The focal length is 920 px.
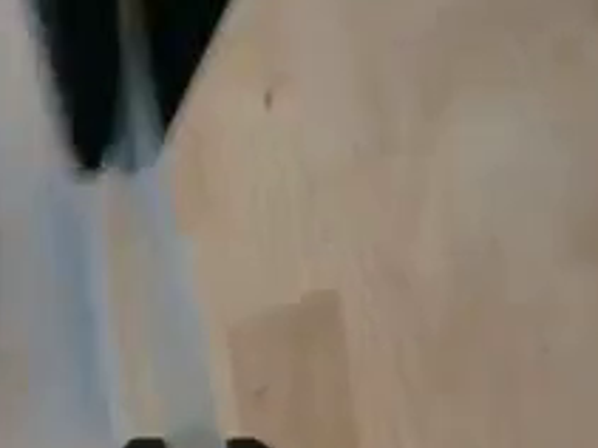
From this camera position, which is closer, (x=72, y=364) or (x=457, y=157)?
(x=457, y=157)

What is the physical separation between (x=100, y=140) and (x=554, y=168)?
22.7cm

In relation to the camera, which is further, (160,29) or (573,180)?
(573,180)

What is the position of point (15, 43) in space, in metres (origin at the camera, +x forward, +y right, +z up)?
(0.488, -0.153, 0.097)

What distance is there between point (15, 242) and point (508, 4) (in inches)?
9.59

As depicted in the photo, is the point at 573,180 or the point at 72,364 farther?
the point at 72,364

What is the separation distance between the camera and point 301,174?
0.367 m

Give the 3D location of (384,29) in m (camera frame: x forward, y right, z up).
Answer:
(0.370, 0.030, 0.073)

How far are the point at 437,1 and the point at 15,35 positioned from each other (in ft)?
0.785

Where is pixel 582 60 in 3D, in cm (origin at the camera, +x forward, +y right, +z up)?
(32.6, 8.9, 5.2)

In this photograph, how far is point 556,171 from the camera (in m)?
0.318

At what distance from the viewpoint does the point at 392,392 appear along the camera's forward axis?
31.9cm

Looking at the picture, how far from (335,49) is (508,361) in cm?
14.4

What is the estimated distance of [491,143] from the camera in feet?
1.090

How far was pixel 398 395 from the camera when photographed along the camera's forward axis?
1.041ft

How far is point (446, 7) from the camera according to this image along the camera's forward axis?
359 mm

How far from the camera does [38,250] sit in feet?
1.406

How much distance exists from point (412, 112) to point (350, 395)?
0.346ft

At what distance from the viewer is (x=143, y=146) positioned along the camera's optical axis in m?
0.119

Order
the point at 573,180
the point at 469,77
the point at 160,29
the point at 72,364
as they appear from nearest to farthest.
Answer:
1. the point at 160,29
2. the point at 573,180
3. the point at 469,77
4. the point at 72,364

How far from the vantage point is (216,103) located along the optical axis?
0.401m

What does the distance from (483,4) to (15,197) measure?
0.235 meters

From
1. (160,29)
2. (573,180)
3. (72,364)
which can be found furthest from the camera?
(72,364)
